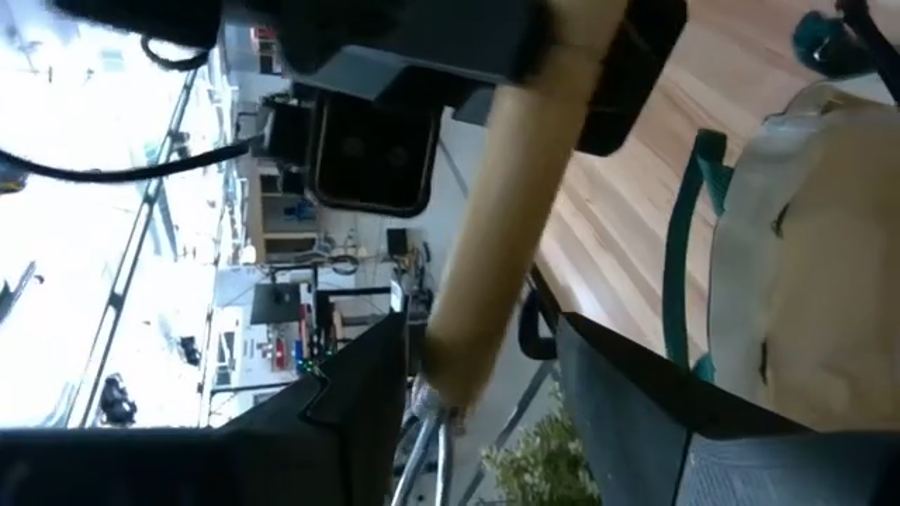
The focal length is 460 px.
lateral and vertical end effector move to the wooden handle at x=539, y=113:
right: 0.6 cm and up: 5.2 cm
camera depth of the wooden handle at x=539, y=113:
8.4 cm
